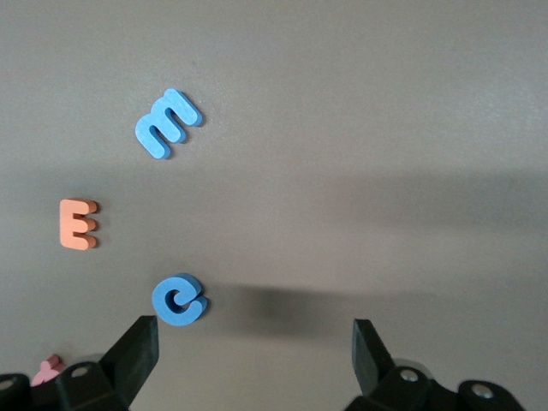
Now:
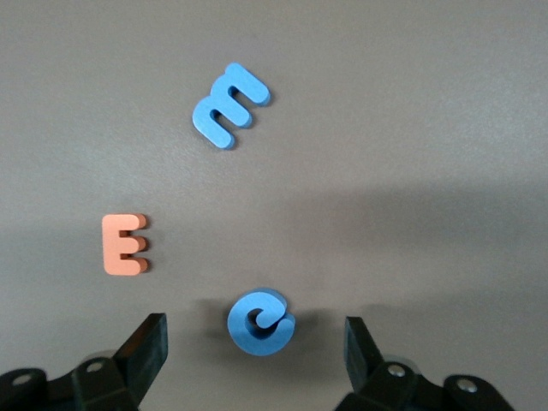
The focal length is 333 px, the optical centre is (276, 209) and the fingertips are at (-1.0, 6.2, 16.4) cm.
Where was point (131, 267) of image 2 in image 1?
[81, 243]
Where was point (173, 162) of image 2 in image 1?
[118, 164]
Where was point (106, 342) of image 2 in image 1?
[61, 299]
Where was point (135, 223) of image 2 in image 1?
[86, 208]
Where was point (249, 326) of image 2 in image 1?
[168, 302]
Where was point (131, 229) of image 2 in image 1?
[82, 213]
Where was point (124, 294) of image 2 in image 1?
[77, 263]
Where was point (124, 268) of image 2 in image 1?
[76, 243]
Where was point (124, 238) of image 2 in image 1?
[76, 219]
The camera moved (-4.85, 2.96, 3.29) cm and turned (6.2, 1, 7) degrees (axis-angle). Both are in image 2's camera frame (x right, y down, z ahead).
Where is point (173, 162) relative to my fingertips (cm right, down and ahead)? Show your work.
In image 1: (118, 164)
Lens distortion: small
Corrected for the turn = (118, 164) rotated by (-6.2, -1, -7) degrees = (110, 220)
Parallax in x = 110 - 173 = -63 px
Pixels from centre = 110 - 276 = -166 px
Depth = (focal length × move right - pixels from centre × move ahead) / parallax = (333 × (-4.85) - (-166) × 3.29) / (-63) = (-1615.05 - (-546.14)) / (-63) = -1068.91 / (-63) = 17.0 cm
Right of the camera = (x - centre x) × depth / focal length = (173 - 276) × 17.0 / 333 = -5.3 cm
Down from the camera = (y - centre y) × depth / focal length = (162 - 209) × 17.0 / 333 = -2.4 cm
From the fingertips = (right, down, depth) - fingertips = (-5.3, -2.4, 17.0) - (-1.0, 6.2, 16.4) = (-4.3, -8.6, 0.6) cm
Between the fingers? no
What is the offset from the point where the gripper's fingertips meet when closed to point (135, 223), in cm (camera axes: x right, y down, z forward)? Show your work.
In image 1: (86, 208)
Lens distortion: small
Corrected for the turn = (86, 208) rotated by (-6.2, -1, -7) degrees = (80, 268)
Parallax in x = 80 - 135 = -55 px
Pixels from centre = 80 - 276 = -196 px
Depth = (focal length × move right - pixels from centre × move ahead) / parallax = (333 × (-4.85) - (-196) × 3.29) / (-55) = (-1615.05 - (-644.84)) / (-55) = -970.21 / (-55) = 17.6 cm
Right of the camera = (x - centre x) × depth / focal length = (135 - 276) × 17.6 / 333 = -7.5 cm
Down from the camera = (y - centre y) × depth / focal length = (223 - 209) × 17.6 / 333 = 0.7 cm
From the fingertips = (right, down, depth) - fingertips = (-7.5, 0.7, 17.6) - (-1.0, 6.2, 16.4) = (-6.5, -5.5, 1.2) cm
Between the fingers? no
